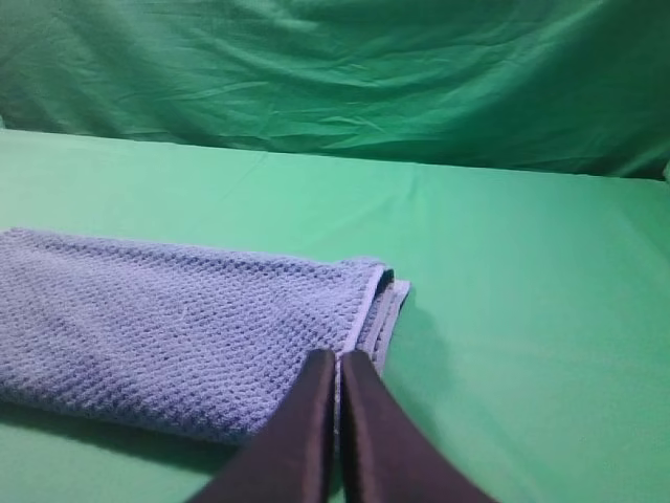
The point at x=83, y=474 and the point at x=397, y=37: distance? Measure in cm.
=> roughly 62.2 cm
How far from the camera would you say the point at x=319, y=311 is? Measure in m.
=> 0.417 m, roughly.
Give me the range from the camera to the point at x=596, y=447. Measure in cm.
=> About 37.9 cm.
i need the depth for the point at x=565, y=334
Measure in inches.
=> Estimated at 19.0 in.
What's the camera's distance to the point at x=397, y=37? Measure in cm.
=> Maybe 78.6 cm.
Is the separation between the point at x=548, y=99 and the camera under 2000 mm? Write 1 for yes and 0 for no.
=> 1
